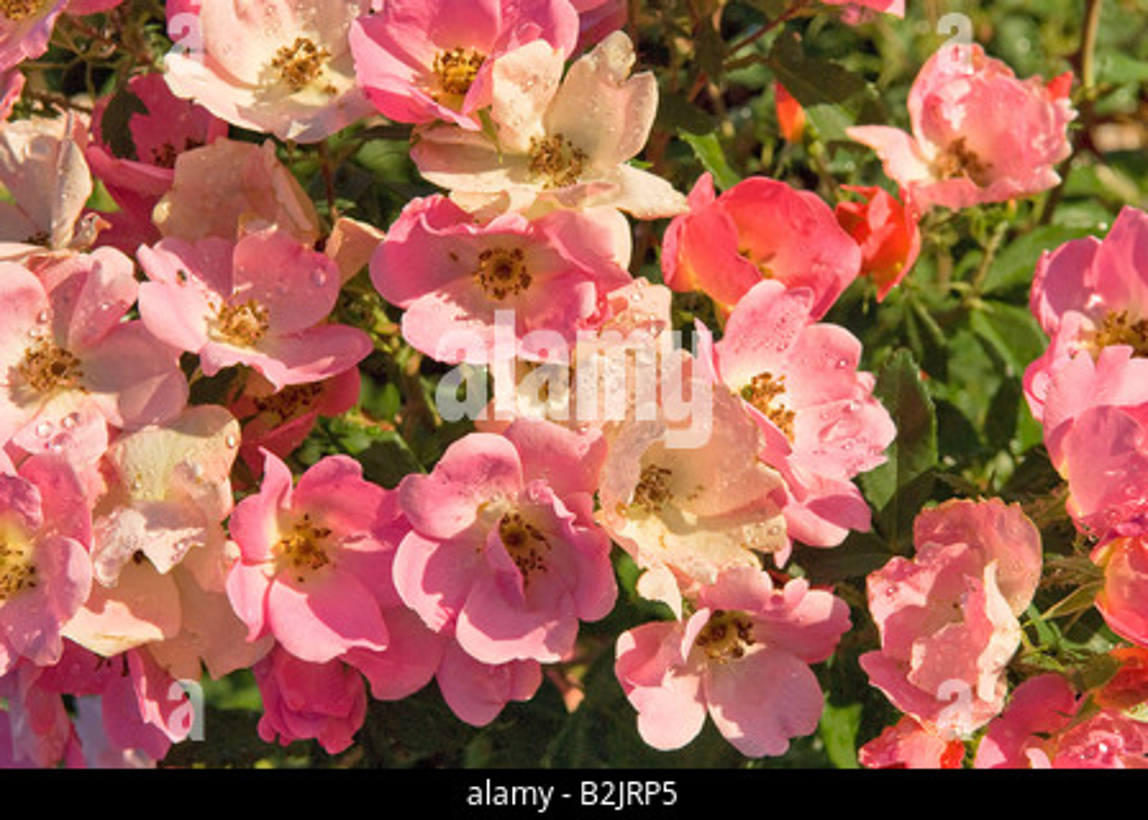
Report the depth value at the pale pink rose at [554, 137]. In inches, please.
24.0 inches

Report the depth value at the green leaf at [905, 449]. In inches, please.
26.1 inches

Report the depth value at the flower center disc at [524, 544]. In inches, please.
23.3 inches

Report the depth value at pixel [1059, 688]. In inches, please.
23.1 inches

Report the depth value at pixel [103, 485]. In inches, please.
22.7 inches

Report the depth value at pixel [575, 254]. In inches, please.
22.8 inches

